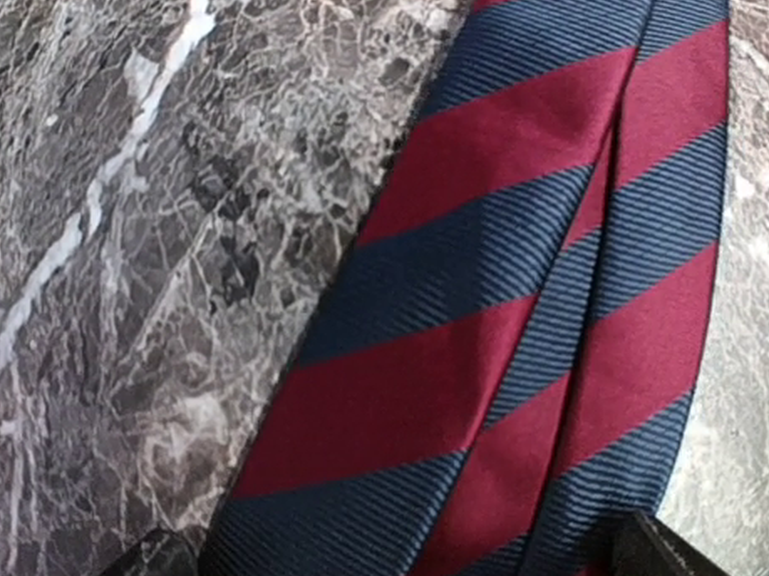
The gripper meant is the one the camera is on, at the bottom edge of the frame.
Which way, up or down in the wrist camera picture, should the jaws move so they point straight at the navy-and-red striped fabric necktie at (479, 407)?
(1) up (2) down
1
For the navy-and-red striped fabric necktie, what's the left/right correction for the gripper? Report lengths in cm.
1.2 centimetres to the right
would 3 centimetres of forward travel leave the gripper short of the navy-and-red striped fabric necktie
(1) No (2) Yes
1
